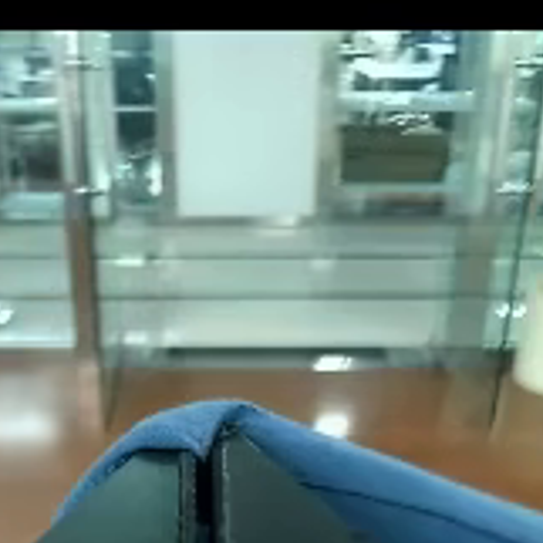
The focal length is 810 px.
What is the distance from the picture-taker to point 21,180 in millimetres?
1873

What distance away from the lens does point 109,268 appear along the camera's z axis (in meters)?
1.968

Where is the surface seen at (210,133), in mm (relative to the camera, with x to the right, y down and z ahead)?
(-138, -313, 1857)

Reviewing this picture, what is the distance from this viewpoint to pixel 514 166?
1.959 metres

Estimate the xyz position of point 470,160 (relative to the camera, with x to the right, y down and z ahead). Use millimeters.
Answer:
(462, -258, 1947)

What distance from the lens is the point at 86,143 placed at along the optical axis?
1831mm

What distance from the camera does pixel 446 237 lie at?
2023mm

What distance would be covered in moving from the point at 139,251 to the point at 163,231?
0.255 ft

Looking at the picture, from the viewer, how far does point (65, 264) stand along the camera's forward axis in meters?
1.959

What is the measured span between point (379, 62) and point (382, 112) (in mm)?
113

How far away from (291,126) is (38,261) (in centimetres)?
68.9

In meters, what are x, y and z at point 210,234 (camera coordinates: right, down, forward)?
(-0.147, -0.089, 1.961)

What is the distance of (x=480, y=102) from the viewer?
74.64 inches

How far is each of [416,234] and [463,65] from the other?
40.2cm

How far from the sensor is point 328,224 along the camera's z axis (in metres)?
1.979

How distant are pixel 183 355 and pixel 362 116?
0.741 meters

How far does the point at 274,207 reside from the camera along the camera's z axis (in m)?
1.948

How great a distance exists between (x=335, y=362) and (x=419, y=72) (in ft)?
2.456
